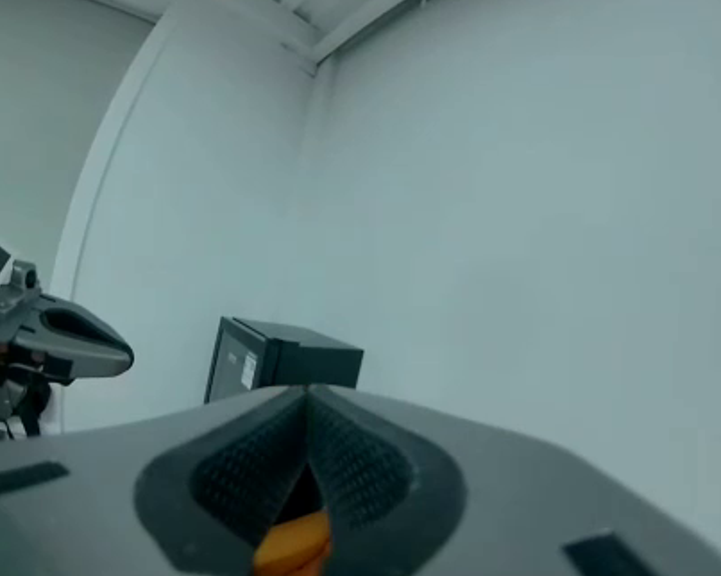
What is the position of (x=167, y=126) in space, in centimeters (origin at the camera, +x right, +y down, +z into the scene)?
(-84.6, -72.5, 87.4)

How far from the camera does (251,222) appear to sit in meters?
1.231

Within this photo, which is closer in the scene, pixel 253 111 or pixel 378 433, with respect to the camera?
pixel 378 433

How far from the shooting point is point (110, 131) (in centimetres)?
70.2

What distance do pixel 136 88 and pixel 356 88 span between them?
3.641 feet

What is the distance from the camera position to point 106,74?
2.359 feet

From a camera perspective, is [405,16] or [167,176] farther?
[405,16]

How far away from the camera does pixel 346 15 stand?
116.7 centimetres

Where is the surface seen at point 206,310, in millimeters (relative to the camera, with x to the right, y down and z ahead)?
(-704, 119, 1120)

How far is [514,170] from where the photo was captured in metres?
0.700

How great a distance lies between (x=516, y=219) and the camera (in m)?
0.687

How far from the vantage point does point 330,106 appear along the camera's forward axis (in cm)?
133.8

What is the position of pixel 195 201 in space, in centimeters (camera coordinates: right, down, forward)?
(-73.5, -38.6, 102.4)

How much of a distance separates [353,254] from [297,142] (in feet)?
2.733

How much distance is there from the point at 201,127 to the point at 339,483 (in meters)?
1.418

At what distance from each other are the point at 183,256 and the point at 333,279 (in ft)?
2.228

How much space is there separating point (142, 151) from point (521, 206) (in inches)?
55.78

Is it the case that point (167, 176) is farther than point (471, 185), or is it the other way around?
point (167, 176)

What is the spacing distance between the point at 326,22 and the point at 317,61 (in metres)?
0.269

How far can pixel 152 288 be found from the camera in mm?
938

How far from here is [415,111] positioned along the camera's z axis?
3.127ft
